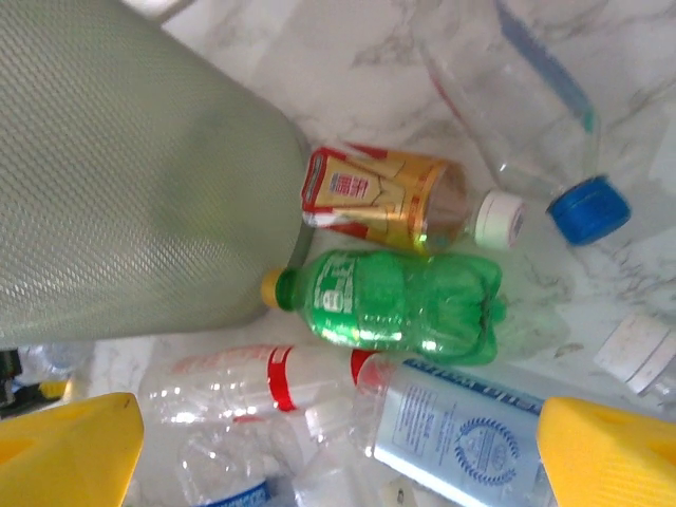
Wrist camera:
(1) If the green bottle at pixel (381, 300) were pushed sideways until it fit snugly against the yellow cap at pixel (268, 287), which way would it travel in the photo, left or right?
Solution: Left
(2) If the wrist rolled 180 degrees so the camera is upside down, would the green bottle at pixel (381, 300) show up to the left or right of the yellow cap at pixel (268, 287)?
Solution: Left
